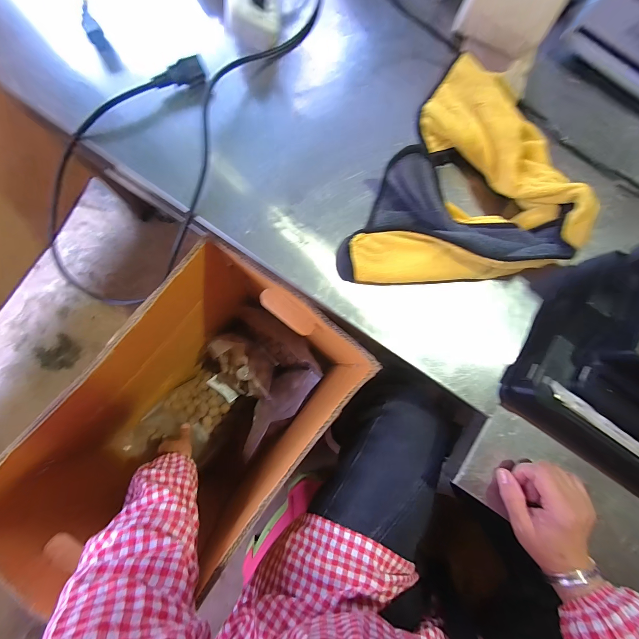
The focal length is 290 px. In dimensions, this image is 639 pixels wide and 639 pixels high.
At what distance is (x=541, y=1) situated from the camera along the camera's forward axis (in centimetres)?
33.4

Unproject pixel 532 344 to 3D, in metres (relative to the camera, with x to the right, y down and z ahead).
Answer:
(0.249, 0.030, 0.337)

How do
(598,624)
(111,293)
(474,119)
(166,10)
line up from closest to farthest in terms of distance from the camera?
(598,624)
(474,119)
(166,10)
(111,293)

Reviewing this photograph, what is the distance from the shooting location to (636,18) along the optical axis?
358 millimetres

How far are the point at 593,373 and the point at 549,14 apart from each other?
1.374 feet

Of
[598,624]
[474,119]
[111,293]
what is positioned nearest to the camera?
[598,624]

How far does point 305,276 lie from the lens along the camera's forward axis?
0.34 metres

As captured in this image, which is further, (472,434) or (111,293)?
(111,293)

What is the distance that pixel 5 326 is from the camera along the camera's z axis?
790 millimetres

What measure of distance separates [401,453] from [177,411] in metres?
0.52

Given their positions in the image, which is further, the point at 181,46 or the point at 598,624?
the point at 181,46

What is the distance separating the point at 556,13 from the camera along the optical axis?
0.34 m

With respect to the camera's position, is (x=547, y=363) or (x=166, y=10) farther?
(x=166, y=10)

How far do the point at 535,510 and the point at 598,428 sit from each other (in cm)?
10.9

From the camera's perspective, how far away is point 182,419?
2.157 feet

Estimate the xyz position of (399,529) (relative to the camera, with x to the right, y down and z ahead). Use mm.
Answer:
(99, 259, 355)

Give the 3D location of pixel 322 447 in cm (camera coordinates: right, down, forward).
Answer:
(1.0, 38.8, 87.2)

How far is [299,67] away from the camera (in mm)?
386

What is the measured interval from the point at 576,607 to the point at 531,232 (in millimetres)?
373

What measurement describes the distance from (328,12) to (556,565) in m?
0.71

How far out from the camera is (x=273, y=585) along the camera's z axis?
373 mm

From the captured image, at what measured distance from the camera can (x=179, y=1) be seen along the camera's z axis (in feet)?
1.32

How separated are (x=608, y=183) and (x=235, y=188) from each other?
499 millimetres
